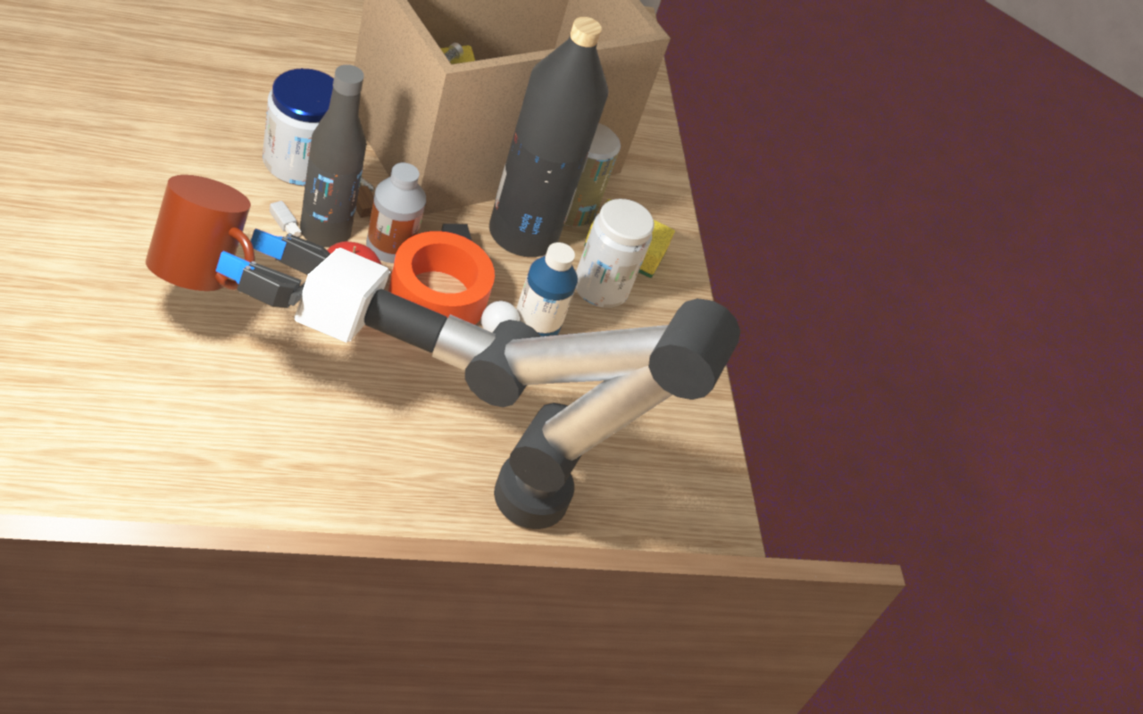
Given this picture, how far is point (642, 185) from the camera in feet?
5.787

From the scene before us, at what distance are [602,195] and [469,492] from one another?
45.4 centimetres

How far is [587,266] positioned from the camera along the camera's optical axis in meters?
1.569

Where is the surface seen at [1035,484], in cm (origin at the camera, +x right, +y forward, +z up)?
(84.9, 247.4, -23.3)

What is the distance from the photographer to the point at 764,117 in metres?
2.981

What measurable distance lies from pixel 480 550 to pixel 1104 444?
6.109 feet

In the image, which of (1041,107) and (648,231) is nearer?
(648,231)

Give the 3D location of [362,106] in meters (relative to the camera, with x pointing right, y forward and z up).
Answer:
(-0.258, 1.675, 0.310)

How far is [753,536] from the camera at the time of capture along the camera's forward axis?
56.84 inches

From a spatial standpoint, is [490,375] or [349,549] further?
[490,375]

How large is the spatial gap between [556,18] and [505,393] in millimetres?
649

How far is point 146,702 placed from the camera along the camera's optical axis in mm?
1206

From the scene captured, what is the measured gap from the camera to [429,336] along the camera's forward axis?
1.330 meters

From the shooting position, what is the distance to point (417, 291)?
1.484 metres

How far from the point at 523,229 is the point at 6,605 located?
0.745m

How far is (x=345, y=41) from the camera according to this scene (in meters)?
1.802

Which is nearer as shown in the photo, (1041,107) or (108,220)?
(108,220)
